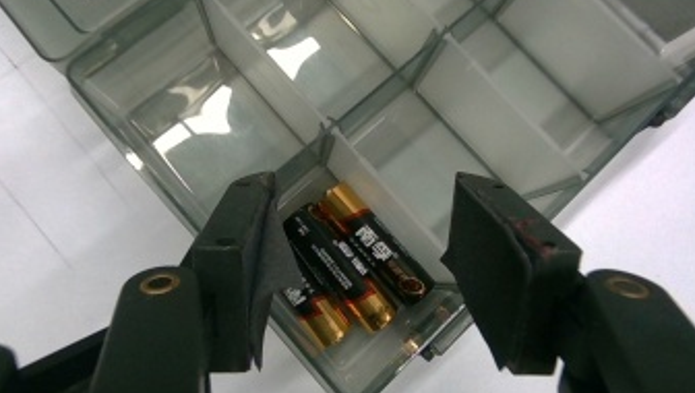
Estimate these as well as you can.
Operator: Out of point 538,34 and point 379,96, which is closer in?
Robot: point 379,96
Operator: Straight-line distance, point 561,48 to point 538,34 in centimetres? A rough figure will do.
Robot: 1
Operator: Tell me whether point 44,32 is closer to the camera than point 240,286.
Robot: no
